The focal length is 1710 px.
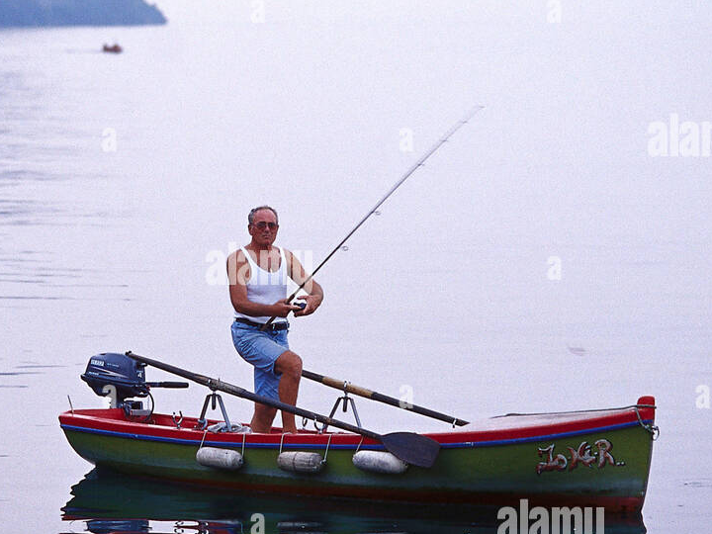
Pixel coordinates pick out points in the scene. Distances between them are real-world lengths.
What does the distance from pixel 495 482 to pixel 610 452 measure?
109 centimetres

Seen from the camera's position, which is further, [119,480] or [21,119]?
[21,119]

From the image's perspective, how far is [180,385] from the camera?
16949 mm

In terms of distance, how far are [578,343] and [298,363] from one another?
9932mm

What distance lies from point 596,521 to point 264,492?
10.2 ft

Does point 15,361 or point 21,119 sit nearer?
point 15,361

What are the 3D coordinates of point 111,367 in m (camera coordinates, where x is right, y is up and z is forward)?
(-2.44, -1.00, 17.01)

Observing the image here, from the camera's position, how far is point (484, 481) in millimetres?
15267

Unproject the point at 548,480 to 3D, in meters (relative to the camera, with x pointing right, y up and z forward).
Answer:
(1.68, -1.86, 15.02)

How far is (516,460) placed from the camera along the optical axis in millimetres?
15006

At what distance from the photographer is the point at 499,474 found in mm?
15167

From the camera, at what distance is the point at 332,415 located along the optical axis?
16214mm

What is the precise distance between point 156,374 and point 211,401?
16.7ft

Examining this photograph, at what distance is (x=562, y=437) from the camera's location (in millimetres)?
14736

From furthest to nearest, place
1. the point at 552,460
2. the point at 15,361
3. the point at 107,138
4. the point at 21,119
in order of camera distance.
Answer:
the point at 21,119, the point at 107,138, the point at 15,361, the point at 552,460

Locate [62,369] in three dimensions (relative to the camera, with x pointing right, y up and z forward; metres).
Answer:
(-3.82, -1.33, 22.18)

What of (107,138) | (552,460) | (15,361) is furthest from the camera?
(107,138)

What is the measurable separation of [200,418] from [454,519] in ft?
9.76

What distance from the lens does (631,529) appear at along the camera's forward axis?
15195 mm

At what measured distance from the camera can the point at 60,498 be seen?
53.3 ft

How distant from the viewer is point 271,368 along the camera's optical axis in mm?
16272

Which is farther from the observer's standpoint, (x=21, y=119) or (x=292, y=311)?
(x=21, y=119)

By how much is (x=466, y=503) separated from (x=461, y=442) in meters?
0.75
